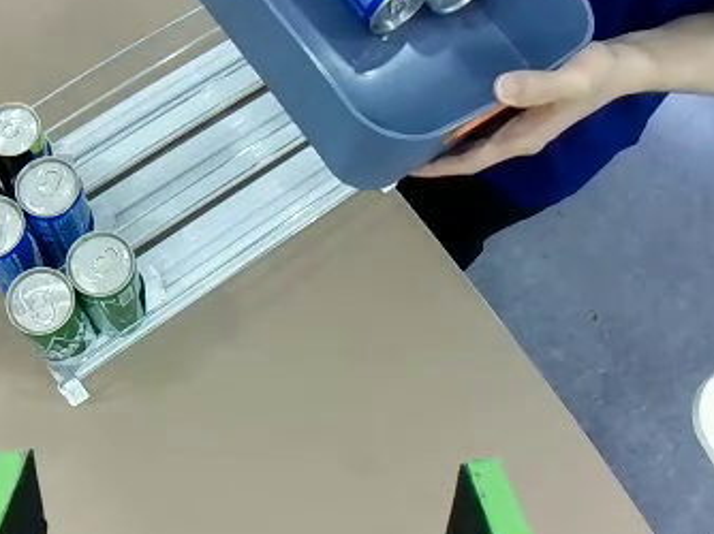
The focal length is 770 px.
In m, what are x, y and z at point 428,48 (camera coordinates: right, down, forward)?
(0.055, -0.159, 0.552)

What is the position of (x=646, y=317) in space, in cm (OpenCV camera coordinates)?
(71.0, 12.1, 180.0)

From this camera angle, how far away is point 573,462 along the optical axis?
712 millimetres

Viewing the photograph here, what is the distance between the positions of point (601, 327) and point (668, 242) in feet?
1.036

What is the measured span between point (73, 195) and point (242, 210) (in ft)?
0.645

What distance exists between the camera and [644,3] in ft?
1.962

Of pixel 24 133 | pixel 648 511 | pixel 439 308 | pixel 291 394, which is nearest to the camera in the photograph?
pixel 24 133

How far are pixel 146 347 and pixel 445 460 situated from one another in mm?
290

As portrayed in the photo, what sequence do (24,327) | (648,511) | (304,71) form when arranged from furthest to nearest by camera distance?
(648,511), (24,327), (304,71)

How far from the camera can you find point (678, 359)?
1782mm

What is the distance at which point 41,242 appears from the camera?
589mm

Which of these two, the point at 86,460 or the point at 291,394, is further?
the point at 291,394

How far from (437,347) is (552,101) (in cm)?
30.3

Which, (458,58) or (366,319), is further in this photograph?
(366,319)

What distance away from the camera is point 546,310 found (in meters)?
1.755

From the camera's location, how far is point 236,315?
69.5cm

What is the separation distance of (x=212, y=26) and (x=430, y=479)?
20.22 inches

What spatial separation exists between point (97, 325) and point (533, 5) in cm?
43.3

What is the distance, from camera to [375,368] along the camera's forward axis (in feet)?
2.312

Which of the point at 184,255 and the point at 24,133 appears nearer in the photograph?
the point at 24,133

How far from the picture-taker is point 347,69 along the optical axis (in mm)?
537

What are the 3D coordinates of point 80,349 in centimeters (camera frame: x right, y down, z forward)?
(-23.2, 7.0, 62.0)

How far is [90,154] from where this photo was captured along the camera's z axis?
716mm
